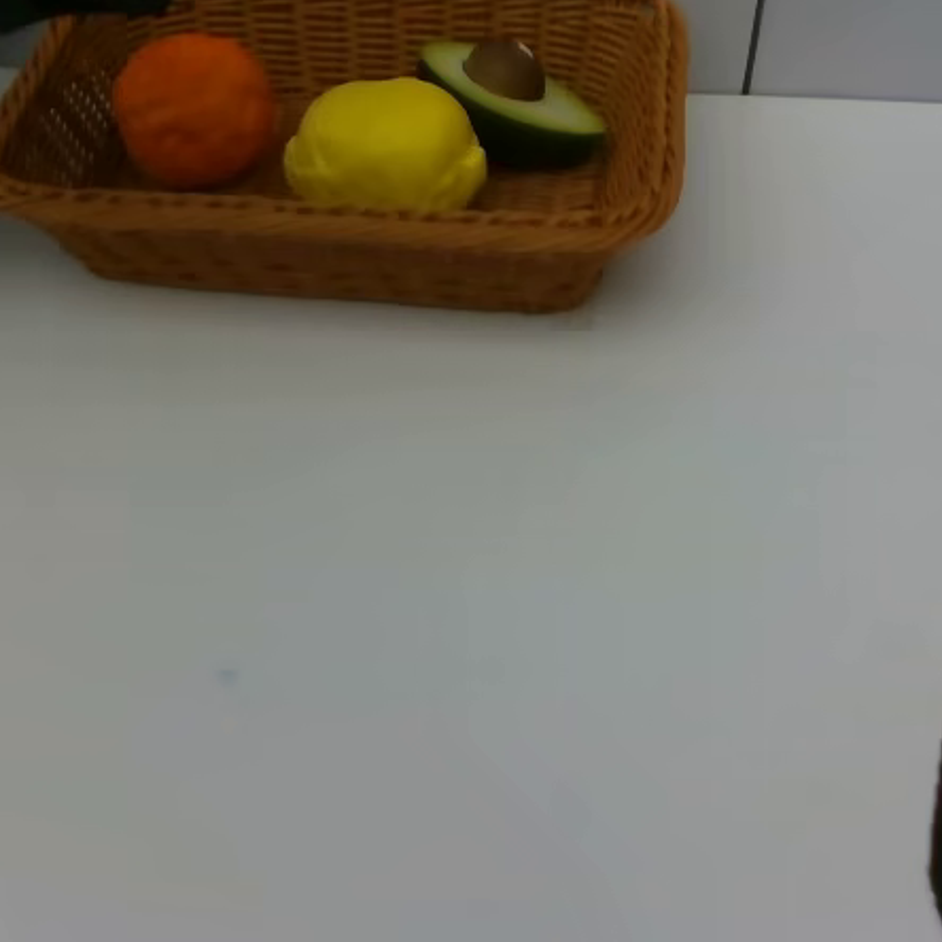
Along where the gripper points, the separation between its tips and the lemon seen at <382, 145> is 438 millimeters.
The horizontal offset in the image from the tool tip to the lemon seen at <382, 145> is 9 millimeters left.
